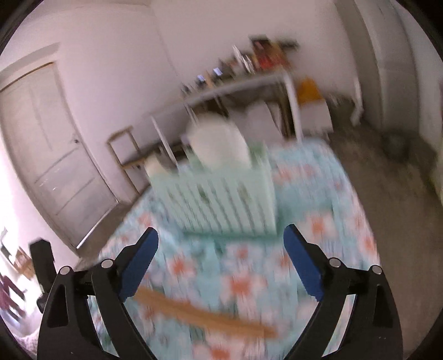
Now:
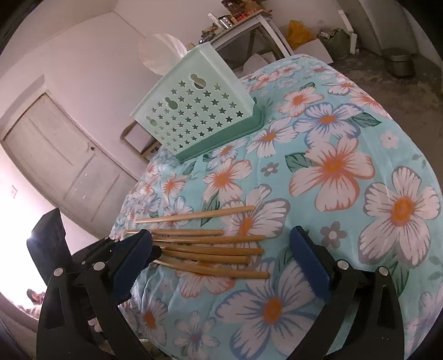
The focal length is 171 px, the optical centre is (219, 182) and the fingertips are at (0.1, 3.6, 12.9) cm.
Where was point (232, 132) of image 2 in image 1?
[250, 236]
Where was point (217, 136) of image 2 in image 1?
[234, 234]
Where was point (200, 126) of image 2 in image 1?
[222, 223]
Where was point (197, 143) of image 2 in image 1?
[210, 231]
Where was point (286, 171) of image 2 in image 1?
[295, 304]
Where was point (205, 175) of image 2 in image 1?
[220, 275]
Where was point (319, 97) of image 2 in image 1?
[335, 233]
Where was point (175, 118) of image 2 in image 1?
[200, 207]
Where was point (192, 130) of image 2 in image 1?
[212, 221]
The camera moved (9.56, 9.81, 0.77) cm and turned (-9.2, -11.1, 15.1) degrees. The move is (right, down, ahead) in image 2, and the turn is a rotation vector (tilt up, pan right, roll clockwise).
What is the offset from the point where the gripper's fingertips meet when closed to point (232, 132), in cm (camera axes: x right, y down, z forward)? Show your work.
In image 1: (250, 236)
Lens distortion: too large to triangulate
Estimated depth ≈ 24.5 cm
Right of the camera ≈ 1.9 cm
Down from the camera ≈ -7.5 cm
Offset = (right, down, depth) − fingertips = (1.9, -7.5, 24.5) − (0.1, 3.6, 12.9) = (1.8, -11.1, 11.6) cm
Between the fingers? no
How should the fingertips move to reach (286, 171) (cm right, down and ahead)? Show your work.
In image 1: (295, 304)
Lens distortion: too large to triangulate
Estimated depth ≈ 14.3 cm
Right of the camera ≈ 5.9 cm
Down from the camera ≈ -1.0 cm
Offset = (right, down, depth) − fingertips = (5.9, -1.0, 14.3) − (0.1, 3.6, 12.9) = (5.8, -4.6, 1.4) cm
Between the fingers? no
